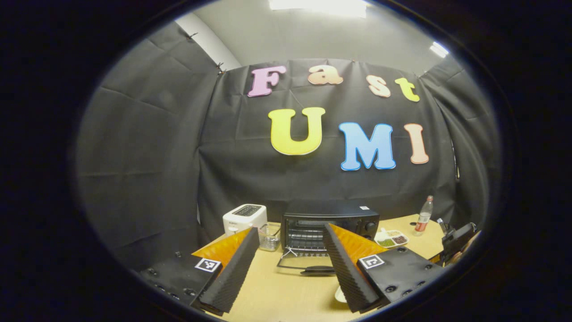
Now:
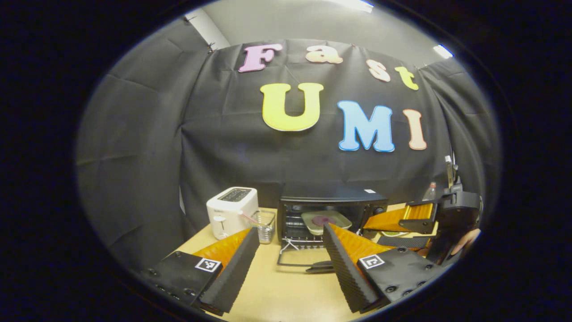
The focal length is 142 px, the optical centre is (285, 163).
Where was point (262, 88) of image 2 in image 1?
[269, 114]
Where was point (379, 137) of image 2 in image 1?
[380, 156]
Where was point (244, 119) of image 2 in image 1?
[255, 144]
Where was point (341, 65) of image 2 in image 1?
[342, 85]
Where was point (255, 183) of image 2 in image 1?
[265, 201]
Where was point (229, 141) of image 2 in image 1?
[242, 163]
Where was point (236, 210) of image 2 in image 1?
[247, 222]
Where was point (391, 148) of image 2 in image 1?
[392, 165]
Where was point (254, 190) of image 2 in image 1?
[263, 207]
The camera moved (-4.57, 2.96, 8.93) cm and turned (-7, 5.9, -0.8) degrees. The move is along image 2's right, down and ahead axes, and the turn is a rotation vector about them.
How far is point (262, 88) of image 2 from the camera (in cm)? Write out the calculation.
Same point in image 1: (269, 114)
Lens distortion: too large to triangulate
Estimated depth ≈ 72.7 cm
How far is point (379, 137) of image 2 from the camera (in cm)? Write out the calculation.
Same point in image 1: (380, 156)
Lens distortion: too large to triangulate
Estimated depth ≈ 68.4 cm
